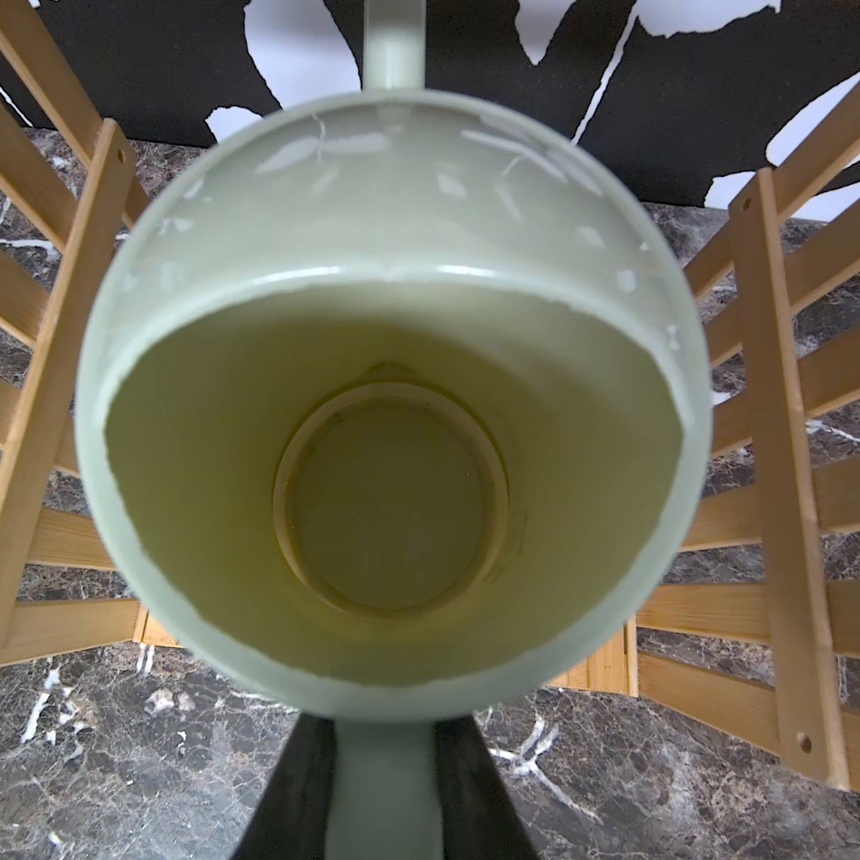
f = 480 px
In this image, the depth of the handle seen at 383,808 is roughly 7 cm.
